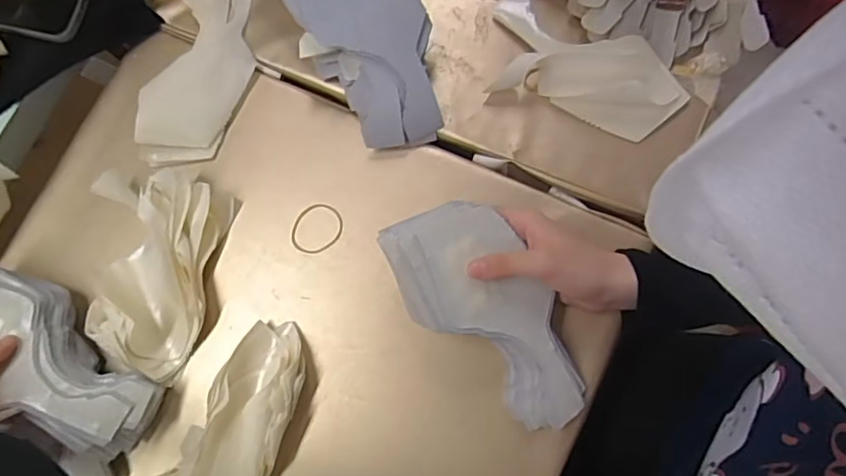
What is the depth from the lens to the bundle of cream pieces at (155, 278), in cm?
48.5
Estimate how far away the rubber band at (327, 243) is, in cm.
51.0
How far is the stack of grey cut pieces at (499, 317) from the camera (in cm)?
44.1
